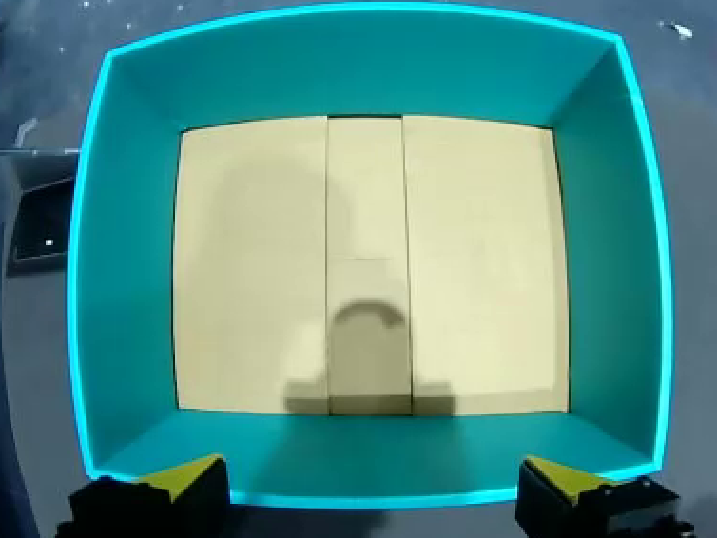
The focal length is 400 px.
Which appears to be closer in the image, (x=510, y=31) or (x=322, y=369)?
(x=510, y=31)

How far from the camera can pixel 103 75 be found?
0.737 feet

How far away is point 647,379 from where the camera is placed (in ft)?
0.655

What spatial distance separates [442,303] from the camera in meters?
0.328

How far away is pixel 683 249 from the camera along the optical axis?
1.068 feet

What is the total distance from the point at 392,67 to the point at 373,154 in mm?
86

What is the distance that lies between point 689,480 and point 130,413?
1.867 feet

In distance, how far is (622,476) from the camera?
177 millimetres

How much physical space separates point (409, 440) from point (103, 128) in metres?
0.313

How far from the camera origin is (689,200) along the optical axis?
331 millimetres

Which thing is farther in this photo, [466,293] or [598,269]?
[466,293]

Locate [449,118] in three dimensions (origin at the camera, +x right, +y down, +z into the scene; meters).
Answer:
(0.080, -0.139, 0.344)

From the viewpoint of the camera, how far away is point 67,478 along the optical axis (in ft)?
1.083

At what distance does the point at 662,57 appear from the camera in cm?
34.9

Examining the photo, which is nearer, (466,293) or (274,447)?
(274,447)

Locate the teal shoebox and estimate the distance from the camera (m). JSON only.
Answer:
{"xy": [369, 56], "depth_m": 0.265}

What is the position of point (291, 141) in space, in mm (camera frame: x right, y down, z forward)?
(-61, -116, 349)

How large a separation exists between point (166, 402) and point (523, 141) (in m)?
0.398
